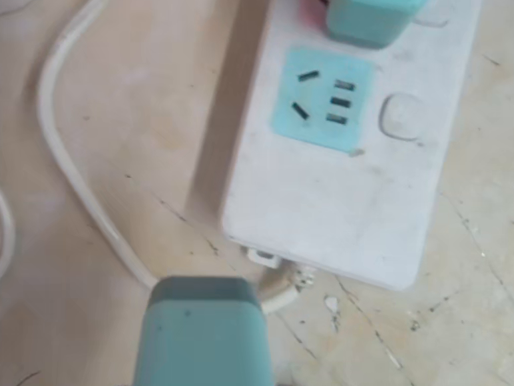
Q: Sorting objects by depth in ascending order, with depth measured from the camera, which comes last, the empty socket located at 323,98 or the teal USB charger located at 198,353? Return JSON.
A: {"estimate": "the empty socket"}
Q: Two claims: the teal USB charger located at 198,353 is to the left of the empty socket located at 323,98, or the teal USB charger located at 198,353 is to the right of the empty socket located at 323,98, from the camera's view. Which direction appears in the false claim: right or left? Return JSON.
A: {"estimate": "right"}
Q: If the empty socket located at 323,98 slides right in the image, does the sideways gap between it and the teal USB charger located at 198,353 get smaller? Return JSON.
A: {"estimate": "no"}
Q: Trimming the image upward from its lower edge, which of the teal USB charger located at 198,353 or the empty socket located at 323,98 is the first to be trimmed off? Return JSON.
A: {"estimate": "the teal USB charger"}
Q: If a horizontal line sweeps up the photo from its bottom edge, which would it touch first, the empty socket located at 323,98 or the teal USB charger located at 198,353? Return JSON.
A: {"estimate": "the teal USB charger"}
